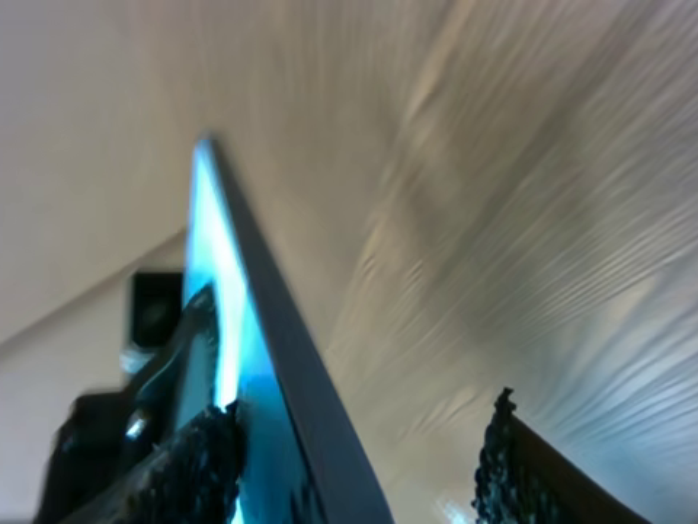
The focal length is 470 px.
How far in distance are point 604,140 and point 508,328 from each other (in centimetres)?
17.9

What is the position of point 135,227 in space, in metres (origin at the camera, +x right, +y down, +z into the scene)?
(-0.367, -0.059, 0.831)

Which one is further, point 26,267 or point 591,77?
point 26,267

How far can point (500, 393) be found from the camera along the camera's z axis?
0.42 m

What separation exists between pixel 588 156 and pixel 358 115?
0.16m

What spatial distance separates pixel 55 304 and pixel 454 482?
2.372 ft

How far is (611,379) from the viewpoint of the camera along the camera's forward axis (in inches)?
11.89

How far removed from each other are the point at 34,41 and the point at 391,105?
414 mm

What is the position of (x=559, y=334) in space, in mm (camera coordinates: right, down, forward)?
(143, 49, 313)

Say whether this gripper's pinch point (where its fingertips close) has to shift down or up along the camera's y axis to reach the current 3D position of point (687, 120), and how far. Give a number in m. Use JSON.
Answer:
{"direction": "up", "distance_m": 0.090}

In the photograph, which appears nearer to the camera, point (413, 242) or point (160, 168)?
point (413, 242)

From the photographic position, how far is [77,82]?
553 millimetres

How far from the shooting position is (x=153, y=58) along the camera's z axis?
0.53m

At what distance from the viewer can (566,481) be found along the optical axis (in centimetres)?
6.3

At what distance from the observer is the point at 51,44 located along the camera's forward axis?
0.50 metres

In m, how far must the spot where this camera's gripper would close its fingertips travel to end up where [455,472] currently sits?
0.64

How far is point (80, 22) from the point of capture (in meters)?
0.51

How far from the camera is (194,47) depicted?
447mm

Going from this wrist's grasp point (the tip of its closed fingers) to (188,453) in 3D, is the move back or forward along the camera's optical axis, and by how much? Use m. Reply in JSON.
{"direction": "back", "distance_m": 0.022}

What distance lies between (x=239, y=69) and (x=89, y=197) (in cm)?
41.1

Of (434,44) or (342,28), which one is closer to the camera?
(434,44)

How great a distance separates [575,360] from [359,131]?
22.0cm

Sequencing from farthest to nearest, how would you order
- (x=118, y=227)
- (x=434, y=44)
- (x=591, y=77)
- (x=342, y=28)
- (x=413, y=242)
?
(x=118, y=227)
(x=413, y=242)
(x=342, y=28)
(x=434, y=44)
(x=591, y=77)

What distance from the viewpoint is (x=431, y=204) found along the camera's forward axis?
33.0 cm

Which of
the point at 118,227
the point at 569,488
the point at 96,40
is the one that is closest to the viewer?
the point at 569,488

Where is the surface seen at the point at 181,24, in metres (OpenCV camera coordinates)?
(-0.154, -0.219, 0.438)

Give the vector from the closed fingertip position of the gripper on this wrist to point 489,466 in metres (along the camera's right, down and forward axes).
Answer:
(0.024, 0.006, -0.003)
